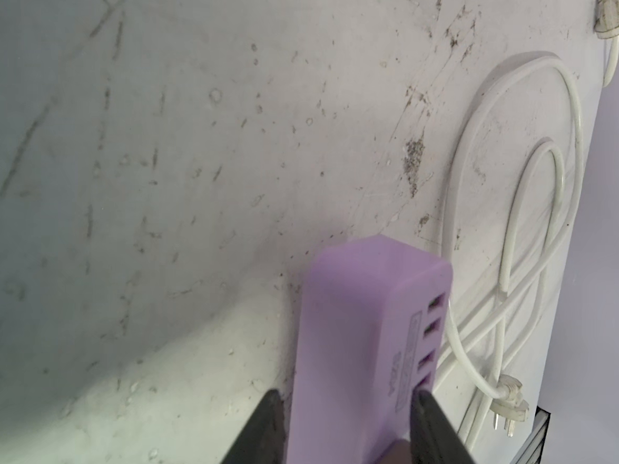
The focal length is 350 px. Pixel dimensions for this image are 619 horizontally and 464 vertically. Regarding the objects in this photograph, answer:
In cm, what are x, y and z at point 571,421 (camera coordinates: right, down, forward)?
(38.2, 25.6, 48.7)

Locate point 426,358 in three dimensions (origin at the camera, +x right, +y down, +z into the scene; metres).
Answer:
(0.045, 0.044, 0.132)

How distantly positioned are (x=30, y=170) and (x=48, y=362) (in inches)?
1.73

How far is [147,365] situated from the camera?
113mm

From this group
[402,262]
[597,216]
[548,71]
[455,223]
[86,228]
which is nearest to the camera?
[86,228]

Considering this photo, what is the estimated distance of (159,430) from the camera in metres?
0.12

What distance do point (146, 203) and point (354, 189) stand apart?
7.9cm

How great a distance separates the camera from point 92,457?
0.11 m

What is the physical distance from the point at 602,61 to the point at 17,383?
50.3 cm

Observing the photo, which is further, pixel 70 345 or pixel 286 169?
pixel 286 169

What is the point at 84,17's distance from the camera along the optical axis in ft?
0.28

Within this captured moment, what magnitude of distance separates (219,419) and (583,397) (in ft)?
1.84

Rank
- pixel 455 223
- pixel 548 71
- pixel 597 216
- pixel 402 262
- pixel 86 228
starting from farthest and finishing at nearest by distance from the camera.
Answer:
pixel 597 216 > pixel 548 71 > pixel 455 223 > pixel 402 262 > pixel 86 228

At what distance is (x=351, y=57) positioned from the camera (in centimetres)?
13.1

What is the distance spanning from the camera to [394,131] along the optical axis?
156mm

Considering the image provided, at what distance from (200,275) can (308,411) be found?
5.5 centimetres

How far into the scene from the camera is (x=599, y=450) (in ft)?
1.53

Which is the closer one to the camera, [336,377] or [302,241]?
[336,377]

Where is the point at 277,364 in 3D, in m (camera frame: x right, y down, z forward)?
(-0.011, 0.047, 0.144)

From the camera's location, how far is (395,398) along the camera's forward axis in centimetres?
11.7

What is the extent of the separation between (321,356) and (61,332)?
68mm

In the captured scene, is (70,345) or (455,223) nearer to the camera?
(70,345)

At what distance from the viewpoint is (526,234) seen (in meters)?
0.29
